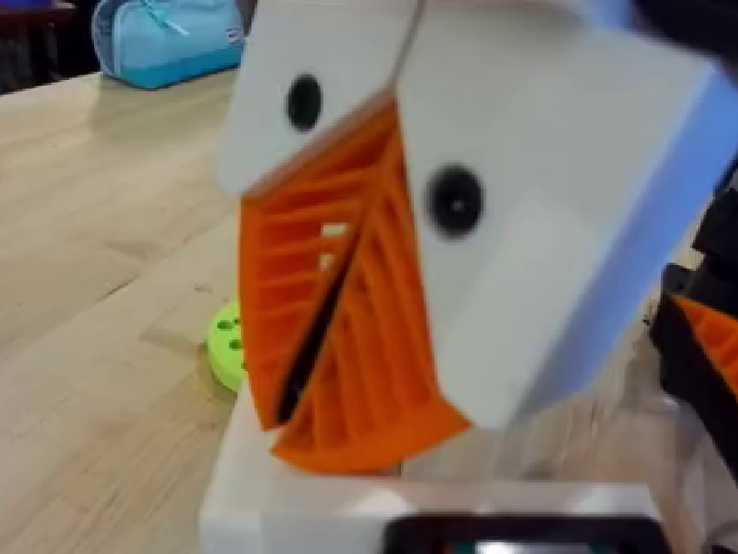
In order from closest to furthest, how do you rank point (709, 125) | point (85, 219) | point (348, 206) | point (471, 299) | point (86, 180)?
point (709, 125), point (471, 299), point (348, 206), point (85, 219), point (86, 180)

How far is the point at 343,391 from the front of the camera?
12.2cm

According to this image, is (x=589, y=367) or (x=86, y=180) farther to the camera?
(x=86, y=180)

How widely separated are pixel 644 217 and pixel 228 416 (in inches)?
11.48

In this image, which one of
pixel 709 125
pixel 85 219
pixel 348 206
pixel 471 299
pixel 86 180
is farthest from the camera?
pixel 86 180

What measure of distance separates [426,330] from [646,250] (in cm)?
4.0

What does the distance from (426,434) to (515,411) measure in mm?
26

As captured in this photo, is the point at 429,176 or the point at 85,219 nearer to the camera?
the point at 429,176

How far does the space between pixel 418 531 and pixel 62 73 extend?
7.135ft

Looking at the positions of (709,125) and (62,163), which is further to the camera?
(62,163)

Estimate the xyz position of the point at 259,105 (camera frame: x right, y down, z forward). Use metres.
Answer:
(-0.024, -0.038, 0.126)

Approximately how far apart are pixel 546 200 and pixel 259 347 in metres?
0.088

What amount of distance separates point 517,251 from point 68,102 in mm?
666

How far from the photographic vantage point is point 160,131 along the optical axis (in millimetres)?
603

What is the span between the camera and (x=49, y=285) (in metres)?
0.390

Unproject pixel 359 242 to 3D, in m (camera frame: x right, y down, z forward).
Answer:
(-0.002, -0.007, 0.119)

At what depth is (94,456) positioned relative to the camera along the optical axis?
29.4 centimetres

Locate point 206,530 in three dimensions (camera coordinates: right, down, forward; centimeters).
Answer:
(-2.6, 4.0, 9.0)

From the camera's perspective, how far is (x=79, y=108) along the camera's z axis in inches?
24.20

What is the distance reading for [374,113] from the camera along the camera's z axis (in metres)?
0.106

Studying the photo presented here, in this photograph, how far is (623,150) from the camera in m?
0.070

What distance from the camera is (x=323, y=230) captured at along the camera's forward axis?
0.130 metres

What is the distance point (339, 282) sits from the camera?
0.124 m
